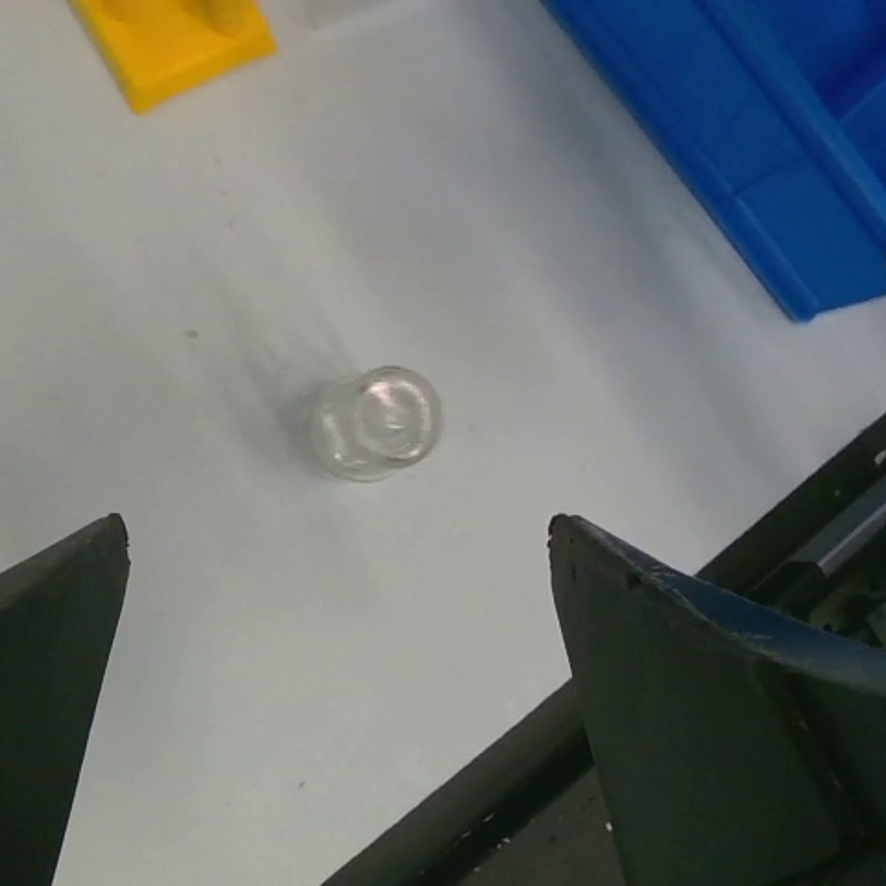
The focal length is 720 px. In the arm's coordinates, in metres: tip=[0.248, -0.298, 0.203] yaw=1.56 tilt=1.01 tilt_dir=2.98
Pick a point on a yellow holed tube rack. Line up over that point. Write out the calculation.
Yellow holed tube rack: at (163, 47)
Where the gripper would land: (249, 531)
Error right in the picture ≈ -0.043 m
Error up in the picture ≈ 0.224 m
Picture right, in the arm's axes = (cos(yaw), sin(yaw)) = (cos(1.56), sin(1.56)) = (0.011, 1.000)
Picture up, in the arm's axes = (-sin(yaw), cos(yaw)) = (-1.000, 0.011)
Move = error right × picture right + error up × picture up = -0.043 × (0.011, 1.000) + 0.224 × (-1.000, 0.011) = (-0.224, -0.041) m
Goal = tip + move = (0.248, -0.298) + (-0.224, -0.041) = (0.024, -0.339) m
Length of the move = √((-0.224)² + (-0.041)²) = 0.228 m
Lined up to begin with (within 0.02 m)? 0.228 ≥ 0.02, so no
